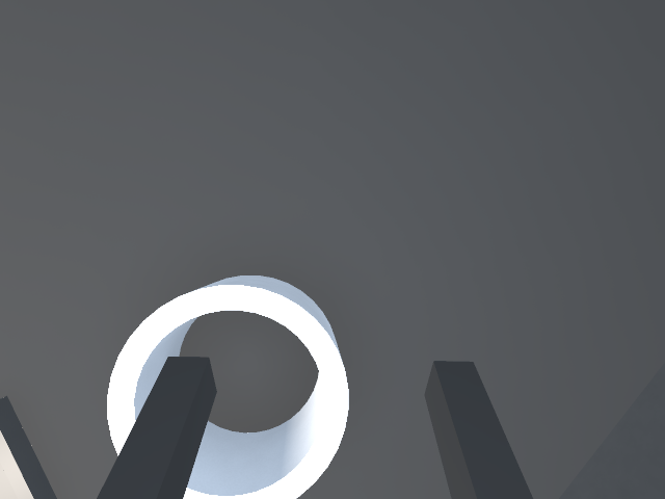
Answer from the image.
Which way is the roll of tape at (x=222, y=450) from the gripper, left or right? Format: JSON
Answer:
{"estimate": "left"}
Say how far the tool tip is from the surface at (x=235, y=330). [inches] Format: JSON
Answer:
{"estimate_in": 4.0}
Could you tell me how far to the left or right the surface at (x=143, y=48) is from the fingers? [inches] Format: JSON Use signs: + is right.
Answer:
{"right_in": -3.8}
